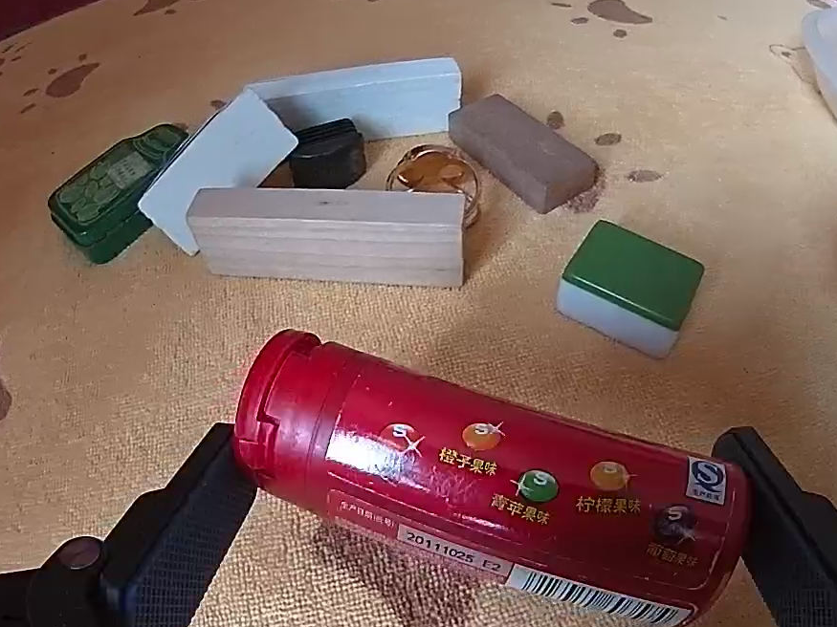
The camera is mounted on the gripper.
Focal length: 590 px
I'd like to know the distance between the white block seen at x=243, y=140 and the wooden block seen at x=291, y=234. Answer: 4.9 cm.
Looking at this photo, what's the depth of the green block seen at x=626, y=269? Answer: 17.5 cm.
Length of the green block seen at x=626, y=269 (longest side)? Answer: 3.8 cm.
